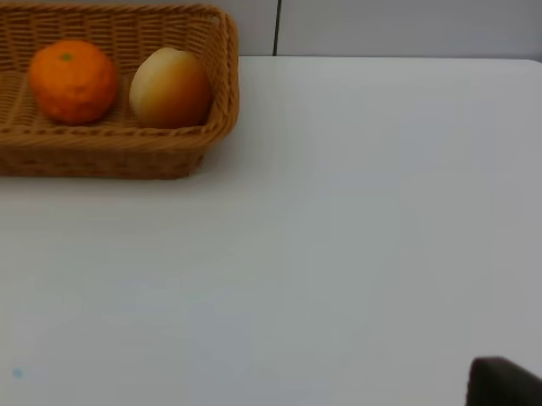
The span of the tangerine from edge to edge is 0.073 m.
